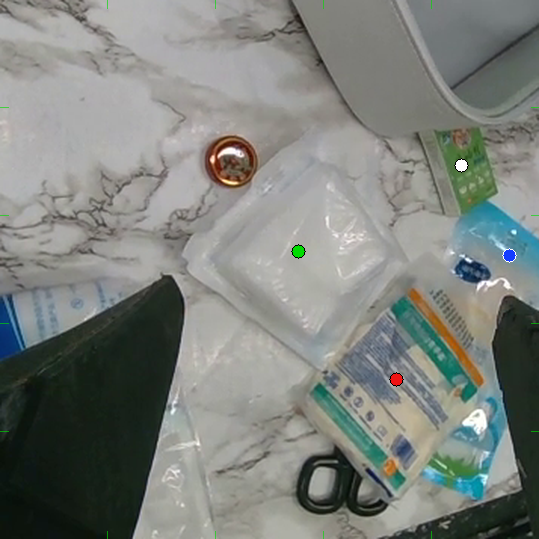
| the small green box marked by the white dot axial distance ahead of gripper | 7.2 inches |
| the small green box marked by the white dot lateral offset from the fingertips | right 2.8 inches |
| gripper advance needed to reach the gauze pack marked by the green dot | 4.2 inches |
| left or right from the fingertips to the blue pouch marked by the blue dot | right |
